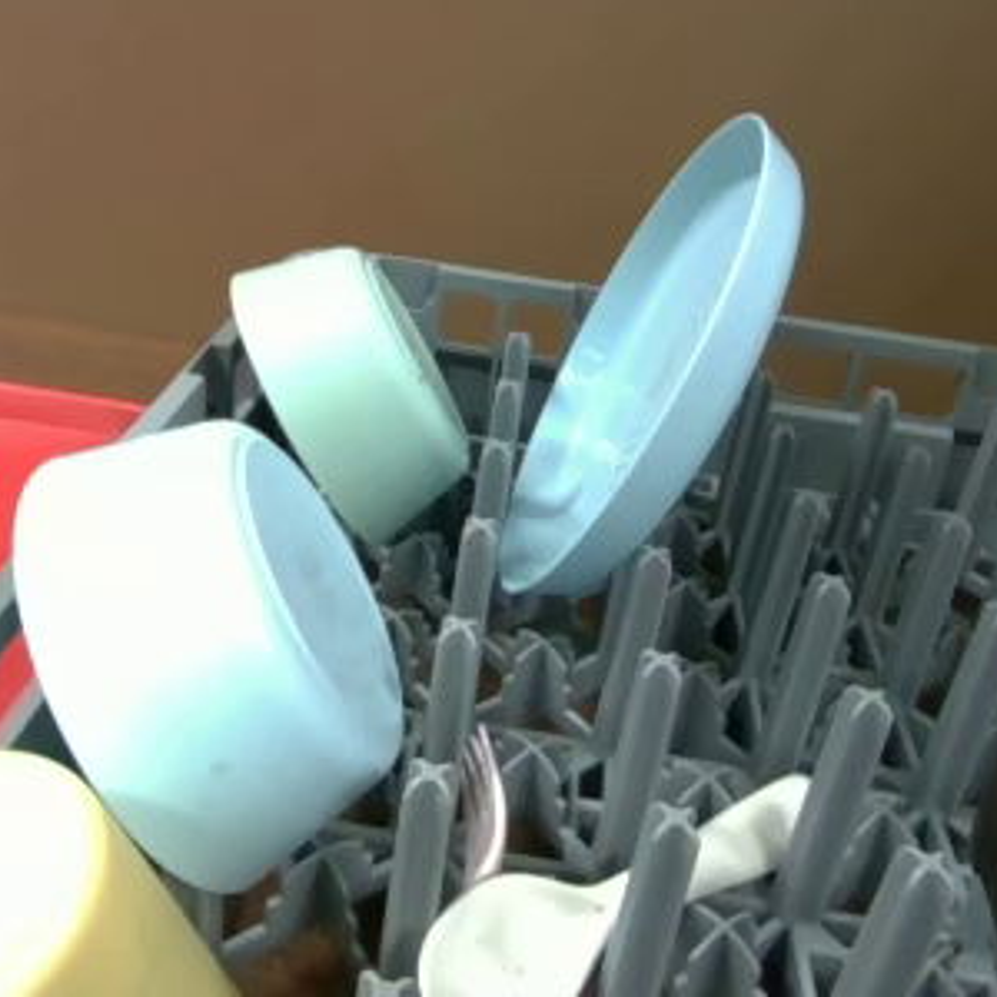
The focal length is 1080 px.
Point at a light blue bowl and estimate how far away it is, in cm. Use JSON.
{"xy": [626, 380], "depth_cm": 41.9}
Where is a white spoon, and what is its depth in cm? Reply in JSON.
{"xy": [516, 942], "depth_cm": 25.0}
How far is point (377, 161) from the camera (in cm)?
59.3
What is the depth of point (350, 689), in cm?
24.2
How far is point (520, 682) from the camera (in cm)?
35.5
